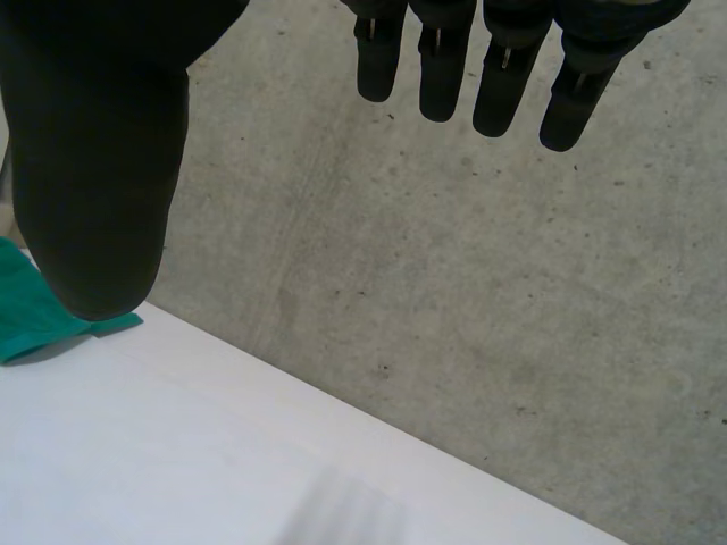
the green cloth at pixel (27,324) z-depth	19 in.
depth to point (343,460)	21 in.
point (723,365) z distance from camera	23 in.
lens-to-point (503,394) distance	25 in.
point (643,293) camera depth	23 in.
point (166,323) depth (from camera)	28 in.
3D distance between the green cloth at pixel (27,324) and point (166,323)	10 in.
